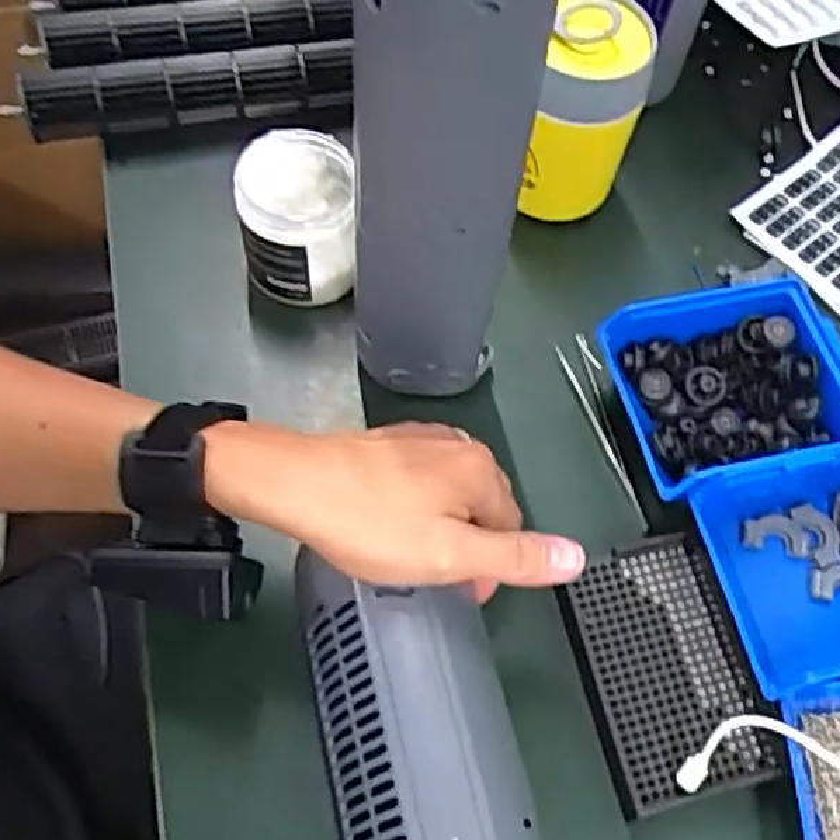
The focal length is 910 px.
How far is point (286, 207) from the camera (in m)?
0.53
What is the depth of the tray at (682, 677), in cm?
48.9
